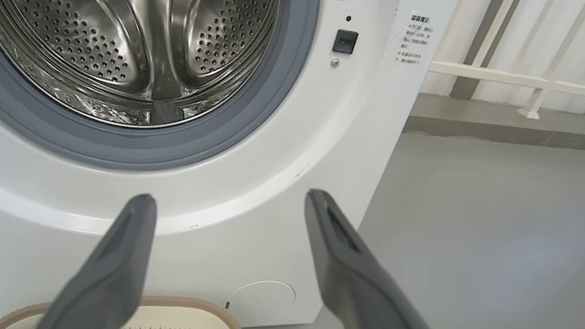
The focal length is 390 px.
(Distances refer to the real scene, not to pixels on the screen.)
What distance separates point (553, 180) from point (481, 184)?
28.9cm

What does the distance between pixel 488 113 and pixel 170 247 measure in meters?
1.363

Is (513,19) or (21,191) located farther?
(513,19)

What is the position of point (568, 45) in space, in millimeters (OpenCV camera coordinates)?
(900, -389, 1337)

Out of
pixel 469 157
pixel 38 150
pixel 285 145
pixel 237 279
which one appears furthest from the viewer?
pixel 469 157

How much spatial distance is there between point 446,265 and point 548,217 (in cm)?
44.4

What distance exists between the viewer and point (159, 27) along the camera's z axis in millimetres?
576

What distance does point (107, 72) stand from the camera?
557mm

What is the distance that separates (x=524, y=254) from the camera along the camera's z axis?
0.941 m

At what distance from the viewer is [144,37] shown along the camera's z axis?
0.574 metres

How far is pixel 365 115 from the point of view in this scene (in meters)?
0.402

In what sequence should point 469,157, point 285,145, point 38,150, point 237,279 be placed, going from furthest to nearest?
1. point 469,157
2. point 237,279
3. point 285,145
4. point 38,150

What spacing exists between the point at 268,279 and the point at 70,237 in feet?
0.813

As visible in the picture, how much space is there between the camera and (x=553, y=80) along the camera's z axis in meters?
1.414

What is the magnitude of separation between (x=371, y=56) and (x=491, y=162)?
1.070m

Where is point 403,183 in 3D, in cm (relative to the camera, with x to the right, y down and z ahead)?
(28.8, 4.9, 107.5)

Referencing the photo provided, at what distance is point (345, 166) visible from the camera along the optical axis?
435 millimetres

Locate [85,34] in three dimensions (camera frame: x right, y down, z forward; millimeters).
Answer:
(-300, -188, 519)

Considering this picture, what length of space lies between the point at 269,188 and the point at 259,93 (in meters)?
0.112

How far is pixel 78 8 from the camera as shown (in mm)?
499

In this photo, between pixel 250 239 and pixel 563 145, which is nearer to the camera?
pixel 250 239

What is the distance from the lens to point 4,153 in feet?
1.053

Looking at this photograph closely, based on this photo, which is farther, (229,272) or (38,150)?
(229,272)
